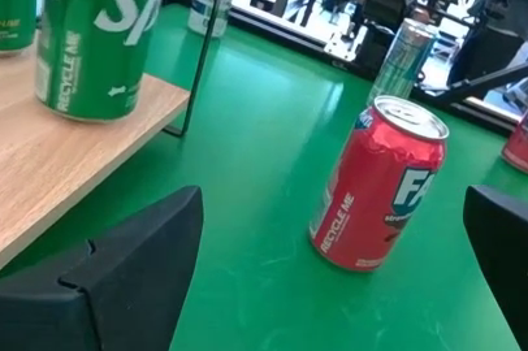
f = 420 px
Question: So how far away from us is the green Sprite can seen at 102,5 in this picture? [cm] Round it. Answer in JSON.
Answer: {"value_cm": 26}

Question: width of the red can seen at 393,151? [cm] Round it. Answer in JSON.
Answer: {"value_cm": 6}

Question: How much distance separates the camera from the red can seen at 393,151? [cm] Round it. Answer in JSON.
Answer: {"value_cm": 28}

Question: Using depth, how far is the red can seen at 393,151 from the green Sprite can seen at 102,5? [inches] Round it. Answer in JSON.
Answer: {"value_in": 8}

